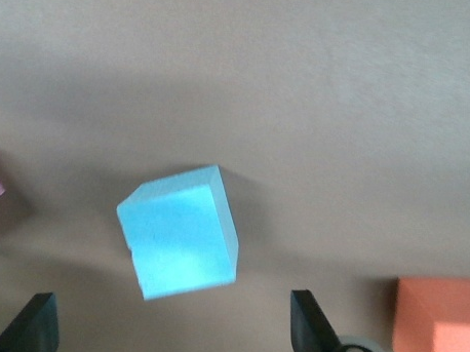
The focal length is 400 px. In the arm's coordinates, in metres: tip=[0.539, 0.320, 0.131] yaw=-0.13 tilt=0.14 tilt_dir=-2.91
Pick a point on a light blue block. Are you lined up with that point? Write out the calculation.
Light blue block: at (177, 223)
Going straight down, the gripper lands at: (197, 236)
Error right in the picture ≈ -0.011 m
Error up in the picture ≈ 0.009 m
Picture right, in the arm's axes = (cos(yaw), sin(yaw)) = (cos(-0.13), sin(-0.13)) = (0.992, -0.130)
Picture up, in the arm's axes = (-sin(yaw), cos(yaw)) = (0.130, 0.992)
Move = error right × picture right + error up × picture up = -0.011 × (0.992, -0.130) + 0.009 × (0.130, 0.992) = (-0.010, 0.010) m
Target = tip + move = (0.539, 0.320) + (-0.010, 0.010) = (0.529, 0.330) m
Distance to move = √((-0.010)² + 0.010²) = 0.014 m
Lined up (within 0.02 m)? 0.014 < 0.02, so yes
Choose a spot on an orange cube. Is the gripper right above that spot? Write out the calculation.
Orange cube: at (469, 322)
Going straight down, the gripper lands at: (197, 236)
Error right in the picture ≈ 0.158 m
Error up in the picture ≈ -0.051 m
Picture right, in the arm's axes = (cos(yaw), sin(yaw)) = (cos(-0.13), sin(-0.13)) = (0.992, -0.130)
Picture up, in the arm's axes = (-sin(yaw), cos(yaw)) = (0.130, 0.992)
Move = error right × picture right + error up × picture up = 0.158 × (0.992, -0.130) + (-0.051) × (0.130, 0.992) = (0.150, -0.071) m
Target = tip + move = (0.539, 0.320) + (0.150, -0.071) = (0.689, 0.249) m
Distance to move = √(0.150² + (-0.071)²) = 0.166 m
Lined up (within 0.02 m)? 0.166 ≥ 0.02, so no
